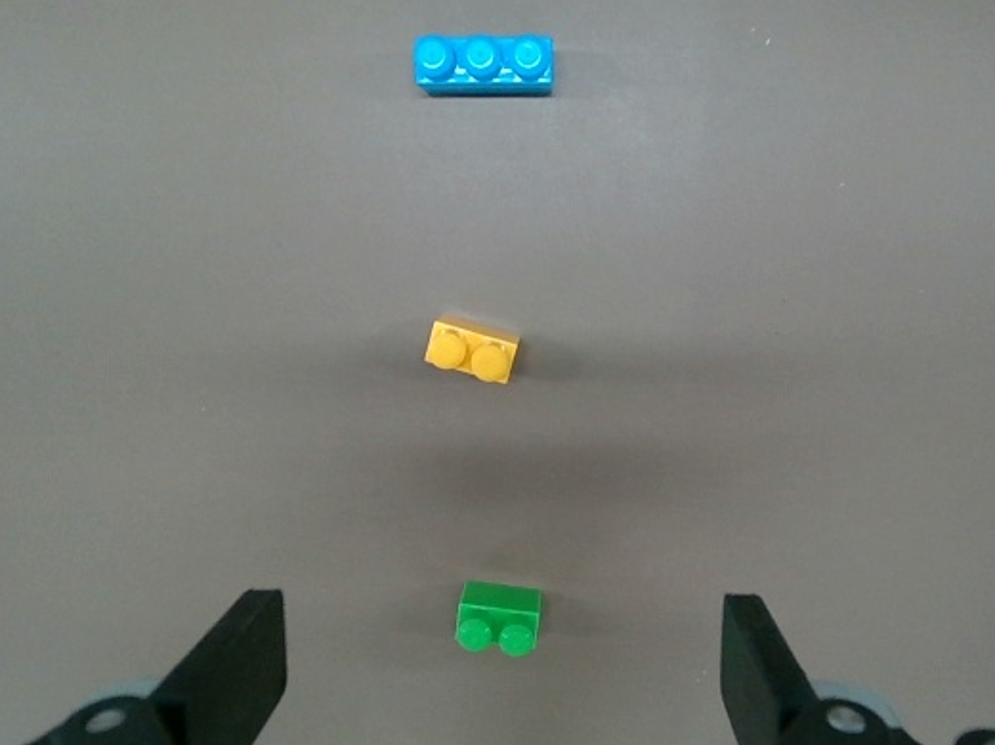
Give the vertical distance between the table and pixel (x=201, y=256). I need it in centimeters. Its height is 0.0 centimeters.
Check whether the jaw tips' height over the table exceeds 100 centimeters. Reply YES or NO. NO
